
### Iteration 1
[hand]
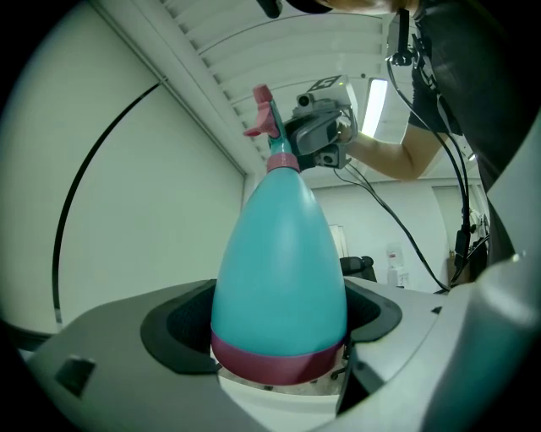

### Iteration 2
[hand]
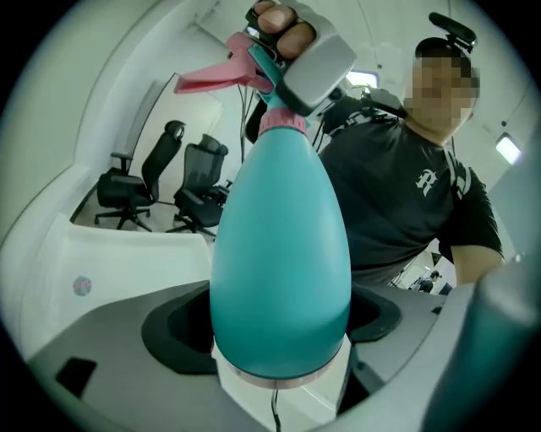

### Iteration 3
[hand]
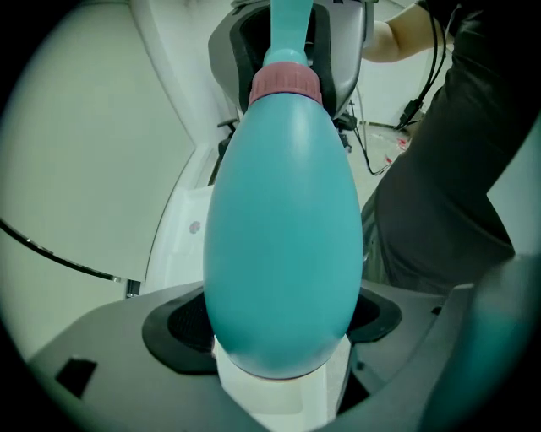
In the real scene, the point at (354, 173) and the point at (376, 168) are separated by 0.44m, point to point.
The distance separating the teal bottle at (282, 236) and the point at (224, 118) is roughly 2.89m.
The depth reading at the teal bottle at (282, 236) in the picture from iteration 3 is 0.05m.
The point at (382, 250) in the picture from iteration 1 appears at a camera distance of 1.92m.
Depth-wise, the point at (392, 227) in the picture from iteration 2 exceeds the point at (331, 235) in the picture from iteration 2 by 0.10m.
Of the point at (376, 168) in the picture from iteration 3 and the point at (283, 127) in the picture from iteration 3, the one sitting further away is the point at (376, 168) in the picture from iteration 3.
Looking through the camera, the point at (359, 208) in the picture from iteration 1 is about 2.37m away.
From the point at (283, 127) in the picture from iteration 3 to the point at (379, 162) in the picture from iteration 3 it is 2.36m.
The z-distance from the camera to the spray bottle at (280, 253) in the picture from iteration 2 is 0.06m.
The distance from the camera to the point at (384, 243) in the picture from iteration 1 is 1.95m.
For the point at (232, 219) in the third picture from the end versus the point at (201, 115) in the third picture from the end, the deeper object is the point at (232, 219) in the third picture from the end.
